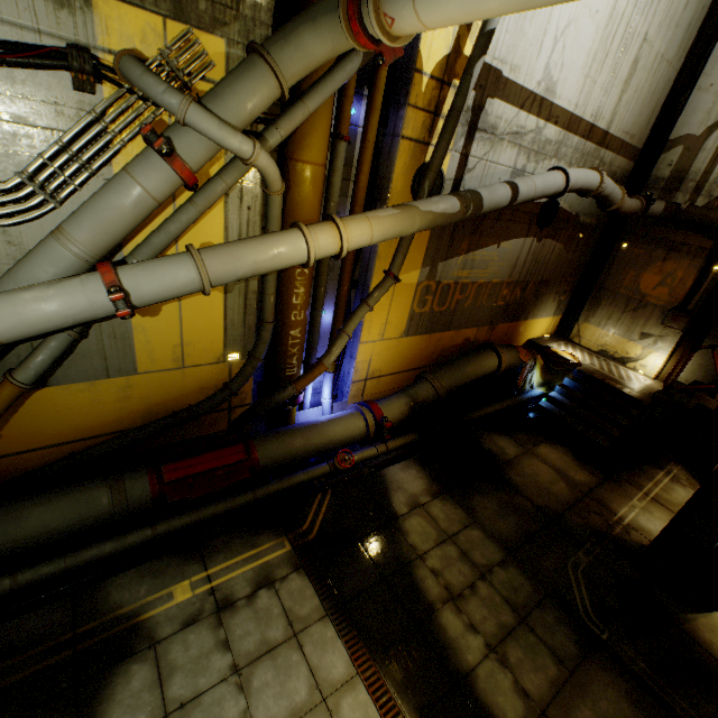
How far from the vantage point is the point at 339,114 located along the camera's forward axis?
219 inches

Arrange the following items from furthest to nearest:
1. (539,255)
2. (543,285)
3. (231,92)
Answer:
(543,285)
(539,255)
(231,92)

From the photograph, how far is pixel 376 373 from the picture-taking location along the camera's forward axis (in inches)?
352

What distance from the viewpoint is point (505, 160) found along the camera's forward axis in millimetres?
7926

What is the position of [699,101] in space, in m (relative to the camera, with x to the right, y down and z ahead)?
(9.42, -7.12, 9.93)

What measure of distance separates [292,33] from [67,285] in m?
3.68

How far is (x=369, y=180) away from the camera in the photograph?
6672 mm

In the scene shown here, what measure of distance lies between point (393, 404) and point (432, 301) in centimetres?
274

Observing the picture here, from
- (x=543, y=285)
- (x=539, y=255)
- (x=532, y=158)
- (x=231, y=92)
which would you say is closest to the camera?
(x=231, y=92)

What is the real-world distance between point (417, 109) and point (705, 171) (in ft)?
31.2

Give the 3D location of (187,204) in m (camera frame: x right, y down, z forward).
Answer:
(-2.20, -1.98, 4.62)

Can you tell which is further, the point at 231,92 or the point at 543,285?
the point at 543,285

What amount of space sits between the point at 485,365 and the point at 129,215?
813 centimetres

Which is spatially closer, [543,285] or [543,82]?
[543,82]

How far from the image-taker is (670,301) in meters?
11.0

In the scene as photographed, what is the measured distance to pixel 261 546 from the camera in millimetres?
5602

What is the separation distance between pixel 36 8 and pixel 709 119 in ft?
47.7

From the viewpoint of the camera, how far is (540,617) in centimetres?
543

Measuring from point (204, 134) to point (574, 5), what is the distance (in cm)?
794

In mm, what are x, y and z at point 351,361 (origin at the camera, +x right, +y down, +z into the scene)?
(-171, 66, 8414)

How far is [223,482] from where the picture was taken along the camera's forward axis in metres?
5.91

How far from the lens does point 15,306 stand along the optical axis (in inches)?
138

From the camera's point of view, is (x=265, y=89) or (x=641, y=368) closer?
(x=265, y=89)
